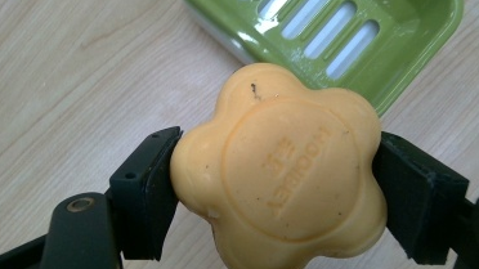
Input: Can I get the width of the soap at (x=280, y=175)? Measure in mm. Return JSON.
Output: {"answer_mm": 55}
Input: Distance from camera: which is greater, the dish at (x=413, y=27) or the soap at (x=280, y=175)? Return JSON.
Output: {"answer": "dish"}
